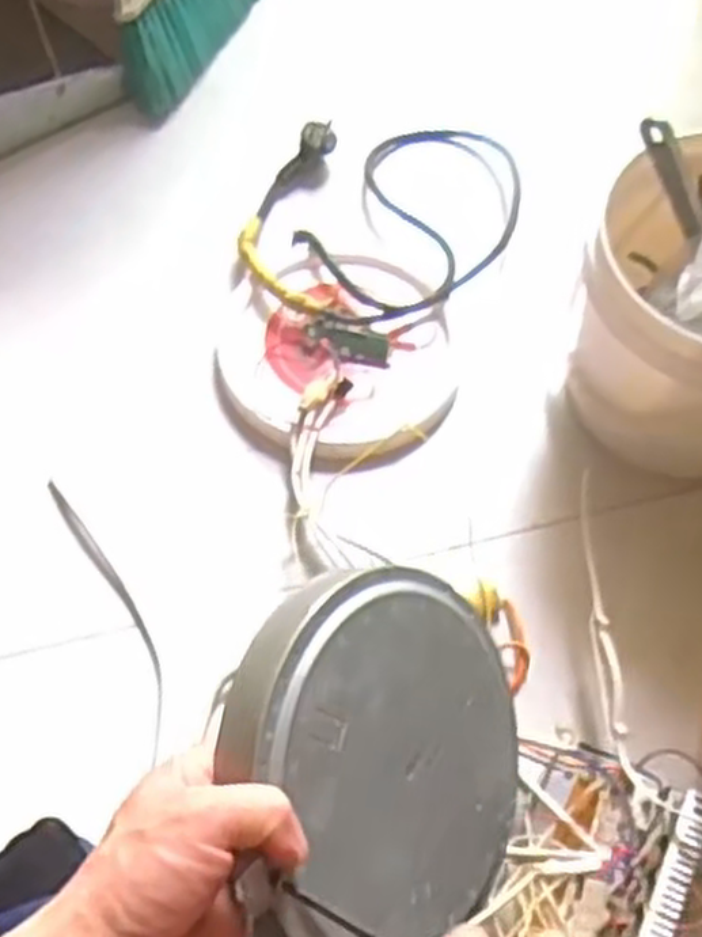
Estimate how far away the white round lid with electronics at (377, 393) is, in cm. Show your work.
Edges: (214, 362), (460, 364)
Real size ≈ 22.3 cm
Size in pixels = √((460 − 214)² + (364 − 362)²) = 246 px
Focal length ≈ 1070 px
Distance from the camera = focal length × real size / size in pixels = 1070 × 22.3 / 246 = 97.0 cm
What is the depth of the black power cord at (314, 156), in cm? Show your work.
Edges: (243, 226), (516, 226)
Real size ≈ 26.8 cm
Size in pixels = 516 − 243 = 273 px
Distance from the camera = focal length × real size / size in pixels = 1070 × 26.8 / 273 = 105.0 cm
